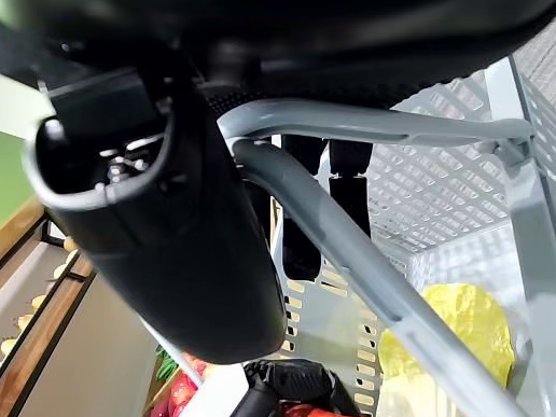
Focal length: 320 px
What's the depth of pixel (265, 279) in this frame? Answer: Roughly 7.9 centimetres from the viewpoint.
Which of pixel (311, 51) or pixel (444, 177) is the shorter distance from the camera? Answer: That's pixel (311, 51).
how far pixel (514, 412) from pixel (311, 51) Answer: roughly 12.0 centimetres
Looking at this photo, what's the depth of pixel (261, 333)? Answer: Somewhere near 8.8 centimetres.
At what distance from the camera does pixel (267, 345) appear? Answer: 9.5 centimetres.
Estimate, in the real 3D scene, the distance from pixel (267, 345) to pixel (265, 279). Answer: They're about 2.8 centimetres apart.
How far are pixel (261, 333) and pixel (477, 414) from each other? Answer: It comes to 7.2 centimetres.
